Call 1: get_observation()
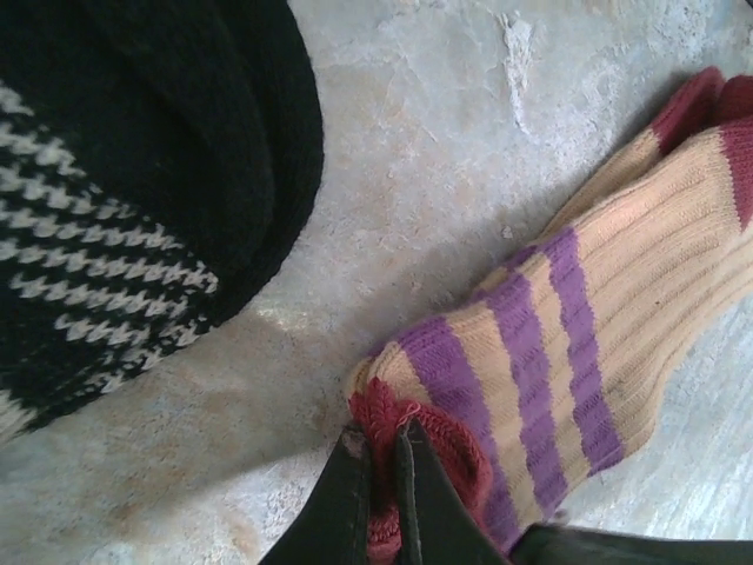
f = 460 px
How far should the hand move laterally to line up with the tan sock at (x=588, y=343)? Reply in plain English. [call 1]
Looks like 6.0cm right.
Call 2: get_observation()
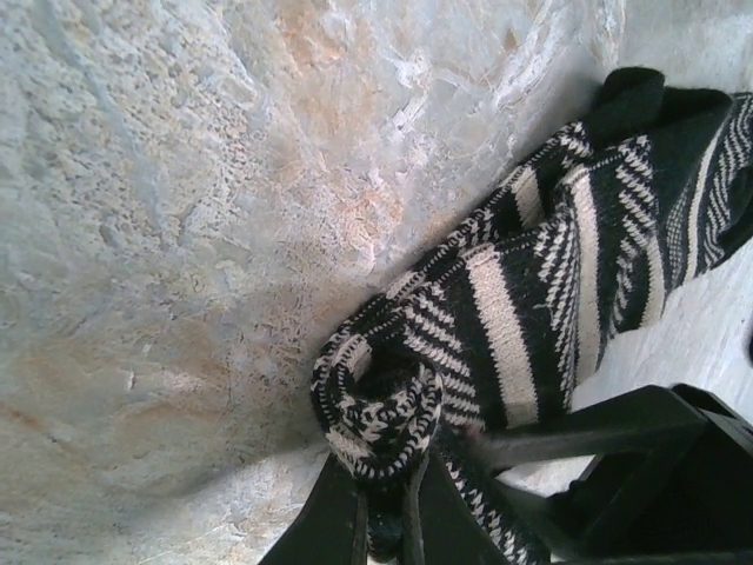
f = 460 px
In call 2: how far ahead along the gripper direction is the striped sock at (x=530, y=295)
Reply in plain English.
Approximately 3.2cm.
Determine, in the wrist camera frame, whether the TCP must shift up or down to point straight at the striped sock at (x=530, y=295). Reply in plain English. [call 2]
Shift up.
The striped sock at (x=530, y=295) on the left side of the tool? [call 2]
No
